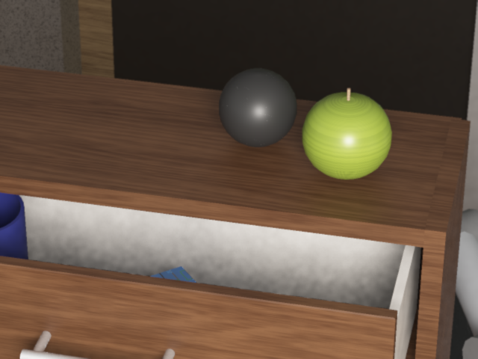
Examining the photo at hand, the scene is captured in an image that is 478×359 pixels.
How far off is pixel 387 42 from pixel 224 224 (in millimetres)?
2060

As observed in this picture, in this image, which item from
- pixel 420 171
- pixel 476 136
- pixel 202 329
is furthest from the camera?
pixel 476 136

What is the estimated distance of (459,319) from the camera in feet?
7.465

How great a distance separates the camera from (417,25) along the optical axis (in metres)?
3.478

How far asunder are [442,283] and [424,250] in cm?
3.8

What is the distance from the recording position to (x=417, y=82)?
3.547m

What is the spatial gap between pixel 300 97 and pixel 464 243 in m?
1.794

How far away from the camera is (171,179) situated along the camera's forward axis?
1.425m

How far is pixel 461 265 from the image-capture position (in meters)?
1.840

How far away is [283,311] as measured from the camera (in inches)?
51.81

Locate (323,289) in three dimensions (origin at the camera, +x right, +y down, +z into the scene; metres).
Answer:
(0.075, 0.098, 1.524)

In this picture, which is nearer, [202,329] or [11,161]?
[202,329]

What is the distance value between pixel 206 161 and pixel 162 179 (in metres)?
0.046

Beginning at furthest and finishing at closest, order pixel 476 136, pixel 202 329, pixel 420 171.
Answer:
1. pixel 476 136
2. pixel 420 171
3. pixel 202 329

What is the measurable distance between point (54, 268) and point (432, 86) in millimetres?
2272

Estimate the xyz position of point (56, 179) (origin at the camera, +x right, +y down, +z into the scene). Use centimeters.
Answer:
(-15.2, 0.0, 142.4)

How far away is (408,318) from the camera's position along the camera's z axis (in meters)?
1.449

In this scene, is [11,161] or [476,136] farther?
[476,136]

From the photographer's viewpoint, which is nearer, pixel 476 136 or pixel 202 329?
pixel 202 329

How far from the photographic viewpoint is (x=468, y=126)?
1499 mm

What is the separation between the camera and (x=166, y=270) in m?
1.551

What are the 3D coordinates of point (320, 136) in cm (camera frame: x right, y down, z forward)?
(6.6, -3.5, 139.0)

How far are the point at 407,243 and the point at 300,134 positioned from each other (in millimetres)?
165
